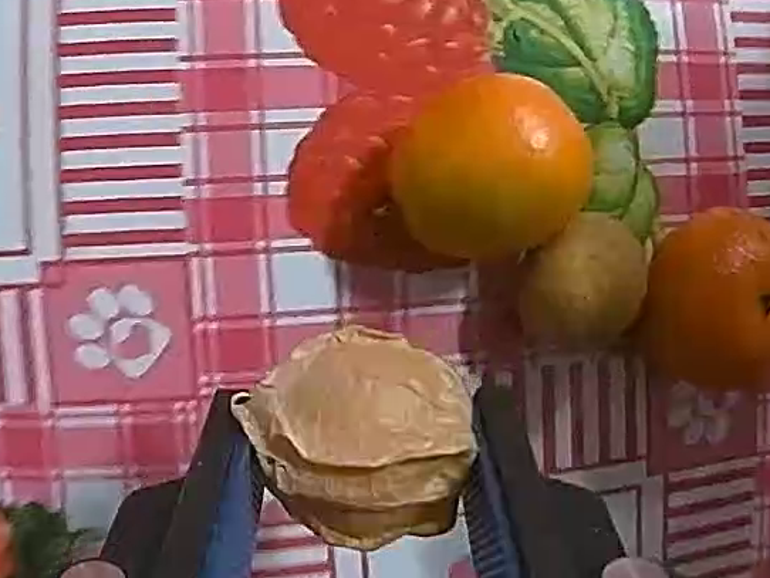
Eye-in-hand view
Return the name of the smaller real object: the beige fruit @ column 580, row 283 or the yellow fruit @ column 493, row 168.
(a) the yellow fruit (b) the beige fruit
(b) the beige fruit
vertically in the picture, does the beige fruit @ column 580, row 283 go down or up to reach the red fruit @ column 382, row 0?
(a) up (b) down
(a) up
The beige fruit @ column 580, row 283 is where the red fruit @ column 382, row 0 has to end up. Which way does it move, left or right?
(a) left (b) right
(b) right
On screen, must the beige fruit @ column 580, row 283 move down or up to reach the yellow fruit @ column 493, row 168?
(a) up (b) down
(a) up
